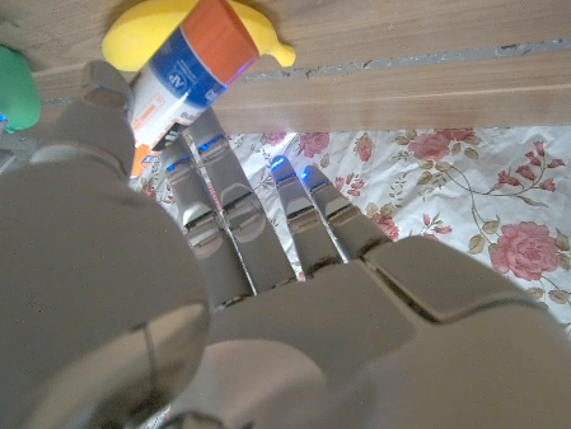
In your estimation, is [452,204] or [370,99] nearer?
[370,99]

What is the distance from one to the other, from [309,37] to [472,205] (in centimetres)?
37.2

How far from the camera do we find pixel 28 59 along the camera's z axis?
0.985 ft

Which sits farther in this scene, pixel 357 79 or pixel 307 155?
pixel 307 155

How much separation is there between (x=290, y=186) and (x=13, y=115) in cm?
32.5

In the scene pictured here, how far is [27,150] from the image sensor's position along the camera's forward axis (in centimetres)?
80.7

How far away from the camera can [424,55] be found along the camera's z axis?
0.261 metres

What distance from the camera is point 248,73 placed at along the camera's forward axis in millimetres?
314

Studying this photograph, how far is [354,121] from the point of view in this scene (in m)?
0.484

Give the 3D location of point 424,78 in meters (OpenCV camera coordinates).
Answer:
(0.145, -0.132, 0.308)

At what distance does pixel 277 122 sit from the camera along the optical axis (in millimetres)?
517

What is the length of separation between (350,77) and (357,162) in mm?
238

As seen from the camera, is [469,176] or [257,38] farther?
[469,176]

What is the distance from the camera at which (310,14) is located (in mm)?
210

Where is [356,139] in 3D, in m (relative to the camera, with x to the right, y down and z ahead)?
(0.132, -0.130, 0.543)

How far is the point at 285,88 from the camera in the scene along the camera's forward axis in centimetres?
35.1

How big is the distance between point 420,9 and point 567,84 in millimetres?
225

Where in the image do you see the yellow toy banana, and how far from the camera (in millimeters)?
(135, 36), 204 millimeters
